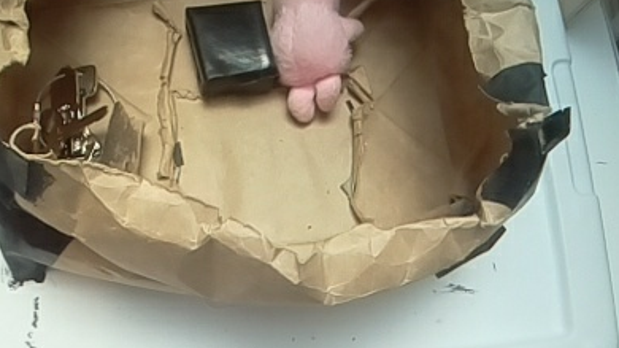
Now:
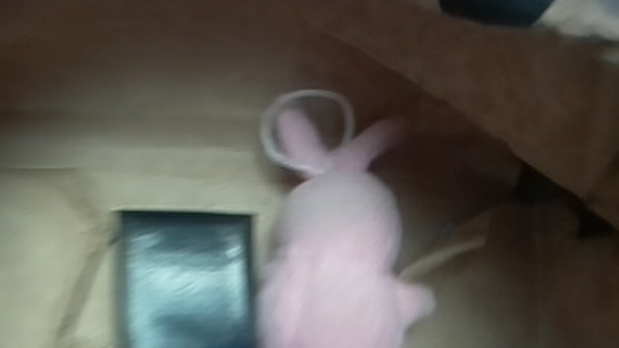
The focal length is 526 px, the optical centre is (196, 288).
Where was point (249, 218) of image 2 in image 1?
[258, 2]
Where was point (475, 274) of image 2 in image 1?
[388, 20]
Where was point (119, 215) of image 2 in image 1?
[186, 12]
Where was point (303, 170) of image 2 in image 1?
out of view
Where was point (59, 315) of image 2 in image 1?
[160, 78]
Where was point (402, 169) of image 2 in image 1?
out of view
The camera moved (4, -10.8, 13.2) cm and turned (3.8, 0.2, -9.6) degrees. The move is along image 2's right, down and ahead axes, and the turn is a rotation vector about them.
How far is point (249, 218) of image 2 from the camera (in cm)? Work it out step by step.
In image 1: (258, 2)
Lens distortion: too large to triangulate
Depth ≈ 15.4 cm
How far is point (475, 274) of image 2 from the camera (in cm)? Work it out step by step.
In image 1: (388, 20)
Lens distortion: too large to triangulate
Depth ≈ 16.5 cm
